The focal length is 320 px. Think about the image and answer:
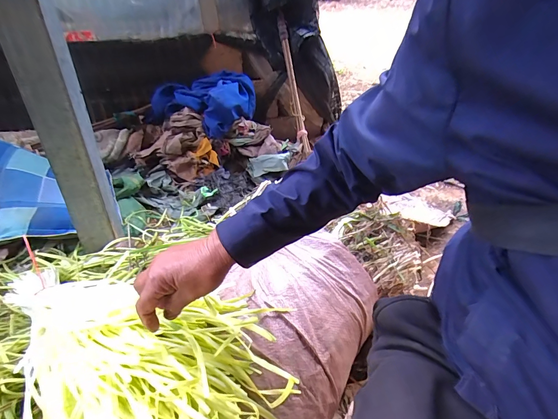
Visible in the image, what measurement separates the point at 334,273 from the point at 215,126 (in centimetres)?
91.9

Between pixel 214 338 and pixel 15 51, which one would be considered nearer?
pixel 214 338

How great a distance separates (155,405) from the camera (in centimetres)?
38.7

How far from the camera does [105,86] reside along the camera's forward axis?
4.186 feet

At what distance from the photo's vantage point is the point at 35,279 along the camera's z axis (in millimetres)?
730

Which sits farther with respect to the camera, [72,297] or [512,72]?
[72,297]

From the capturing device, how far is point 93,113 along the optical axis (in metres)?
1.390

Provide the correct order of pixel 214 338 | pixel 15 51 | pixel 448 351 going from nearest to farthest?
pixel 448 351, pixel 214 338, pixel 15 51

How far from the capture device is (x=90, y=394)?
0.404m

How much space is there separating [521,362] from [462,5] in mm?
230

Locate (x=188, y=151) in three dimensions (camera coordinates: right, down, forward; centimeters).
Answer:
(-38.6, -24.6, 133.2)

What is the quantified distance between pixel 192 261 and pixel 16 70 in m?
0.503

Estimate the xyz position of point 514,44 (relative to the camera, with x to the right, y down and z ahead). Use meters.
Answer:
(0.120, -0.085, 0.170)

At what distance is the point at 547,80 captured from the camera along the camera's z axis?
0.534 ft

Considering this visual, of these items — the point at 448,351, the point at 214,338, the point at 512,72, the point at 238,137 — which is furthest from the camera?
the point at 238,137

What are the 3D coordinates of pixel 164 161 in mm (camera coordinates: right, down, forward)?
(-498, -207, 1364)

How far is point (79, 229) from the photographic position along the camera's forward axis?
738mm

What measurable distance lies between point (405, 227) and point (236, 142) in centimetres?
86.7

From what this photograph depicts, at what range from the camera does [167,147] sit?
1.299 m

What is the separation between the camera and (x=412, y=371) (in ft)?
0.940

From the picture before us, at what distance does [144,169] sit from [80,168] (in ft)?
2.338

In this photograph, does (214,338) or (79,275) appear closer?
(214,338)

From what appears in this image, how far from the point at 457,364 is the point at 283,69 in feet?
4.905
